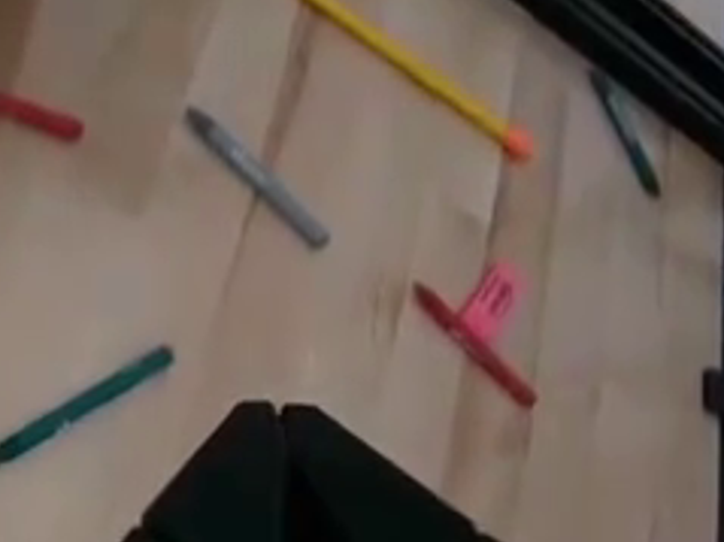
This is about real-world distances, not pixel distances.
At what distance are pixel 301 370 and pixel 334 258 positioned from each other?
0.06 meters

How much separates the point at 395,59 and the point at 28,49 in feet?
0.69

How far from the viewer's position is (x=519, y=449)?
50.5 centimetres

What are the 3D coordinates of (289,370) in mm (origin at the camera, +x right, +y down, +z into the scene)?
(-33, 44, 429)

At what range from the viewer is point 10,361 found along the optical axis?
1.139ft

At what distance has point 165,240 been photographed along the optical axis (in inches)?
16.04

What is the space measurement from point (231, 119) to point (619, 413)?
0.893 ft

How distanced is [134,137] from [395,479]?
0.35m

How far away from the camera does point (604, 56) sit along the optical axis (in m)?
0.66

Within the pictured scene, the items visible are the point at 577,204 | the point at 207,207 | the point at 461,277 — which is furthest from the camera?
the point at 577,204

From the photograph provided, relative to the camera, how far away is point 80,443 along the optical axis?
1.163 feet

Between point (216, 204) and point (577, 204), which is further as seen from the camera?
point (577, 204)

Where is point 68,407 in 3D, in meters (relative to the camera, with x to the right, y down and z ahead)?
(-0.109, 0.051, 0.352)

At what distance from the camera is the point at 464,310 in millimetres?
507

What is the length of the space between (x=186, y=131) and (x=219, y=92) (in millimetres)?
32

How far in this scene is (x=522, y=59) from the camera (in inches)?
24.14

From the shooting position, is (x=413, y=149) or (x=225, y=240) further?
(x=413, y=149)

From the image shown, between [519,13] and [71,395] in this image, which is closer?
[71,395]

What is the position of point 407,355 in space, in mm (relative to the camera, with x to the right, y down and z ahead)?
(20, 40, 476)

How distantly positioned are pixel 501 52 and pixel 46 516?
1.286 ft

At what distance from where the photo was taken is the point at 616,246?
2.011 feet

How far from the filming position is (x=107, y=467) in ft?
1.18

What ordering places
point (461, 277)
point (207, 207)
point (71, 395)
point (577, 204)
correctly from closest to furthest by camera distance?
1. point (71, 395)
2. point (207, 207)
3. point (461, 277)
4. point (577, 204)
